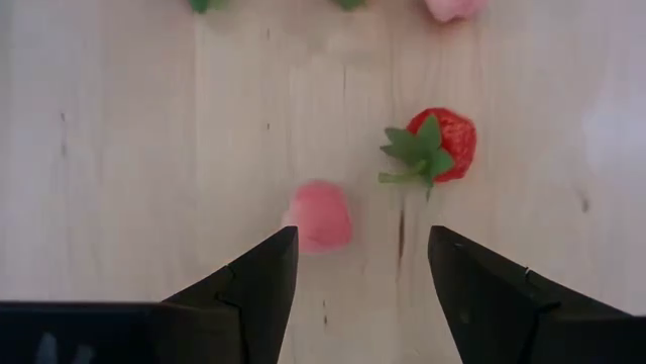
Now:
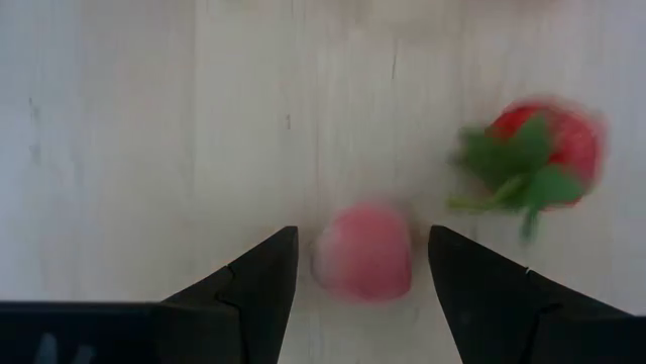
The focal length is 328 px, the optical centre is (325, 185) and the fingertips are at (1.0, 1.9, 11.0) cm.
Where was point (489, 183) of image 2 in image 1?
[404, 162]
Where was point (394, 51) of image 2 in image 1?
[344, 71]
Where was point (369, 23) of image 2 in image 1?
[327, 51]
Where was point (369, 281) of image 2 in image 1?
[323, 235]
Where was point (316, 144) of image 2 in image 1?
[288, 141]
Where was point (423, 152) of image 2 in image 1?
[363, 143]
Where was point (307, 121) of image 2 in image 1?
[281, 124]
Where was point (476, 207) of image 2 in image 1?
[397, 180]
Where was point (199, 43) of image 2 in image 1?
[198, 65]
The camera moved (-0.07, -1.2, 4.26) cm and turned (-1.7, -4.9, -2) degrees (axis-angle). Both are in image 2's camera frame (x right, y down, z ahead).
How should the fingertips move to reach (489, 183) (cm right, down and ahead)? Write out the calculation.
Match in image 1: (404, 162)
Lens distortion: small
With the camera's turn undone = (404, 162) rotated by (1.7, 4.9, 2) degrees = (436, 155)
Parallax in x = 436 - 489 = -53 px
Pixels from centre = 436 - 325 = 111 px
Depth = (focal length * move right - pixels from centre * move ahead) / parallax = (328 * (-0.07) - 111 * 4.26) / (-53) = (-22.96 - 472.86) / (-53) = -495.82 / (-53) = 9.4 cm
Right of the camera = (x - centre x) * depth / focal length = (489 - 325) * 9.4 / 328 = 4.7 cm
Down from the camera = (y - centre y) * depth / focal length = (183 - 185) * 9.4 / 328 = -0.1 cm
From the fingertips = (right, down, depth) - fingertips = (4.7, -0.1, 9.4) - (1.0, 1.9, 11.0) = (3.7, -2.0, -1.6) cm
Between the fingers? no
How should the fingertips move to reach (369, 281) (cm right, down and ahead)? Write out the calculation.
Match in image 1: (323, 235)
Lens distortion: small
With the camera's turn undone = (323, 235) rotated by (1.7, 4.9, 2) degrees = (349, 226)
Parallax in y = 226 - 281 = -55 px
Pixels from centre = 226 - 185 = 41 px
Depth = (focal length * move down - pixels from centre * move ahead) / parallax = (328 * (-1.2) - 41 * 4.26) / (-55) = (-393.6 - 174.66) / (-55) = -568.26 / (-55) = 10.3 cm
Right of the camera = (x - centre x) * depth / focal length = (369 - 325) * 10.3 / 328 = 1.4 cm
Down from the camera = (y - centre y) * depth / focal length = (281 - 185) * 10.3 / 328 = 3.0 cm
From the fingertips = (right, down, depth) - fingertips = (1.4, 3.0, 10.3) - (1.0, 1.9, 11.0) = (0.4, 1.1, -0.7) cm
Between the fingers? yes
